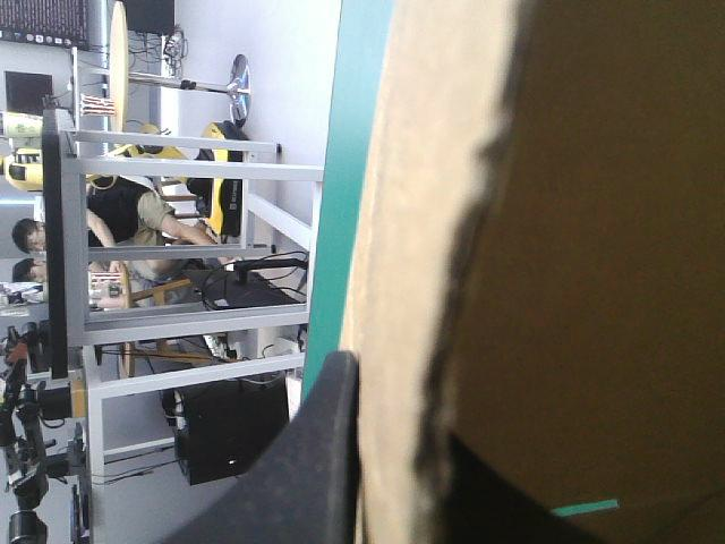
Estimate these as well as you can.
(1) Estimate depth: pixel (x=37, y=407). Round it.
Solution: about 2.0 m
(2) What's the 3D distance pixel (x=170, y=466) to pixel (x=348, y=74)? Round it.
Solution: about 2.7 m
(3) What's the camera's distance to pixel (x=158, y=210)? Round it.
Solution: about 3.9 m
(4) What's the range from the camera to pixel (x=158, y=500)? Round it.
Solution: about 2.7 m
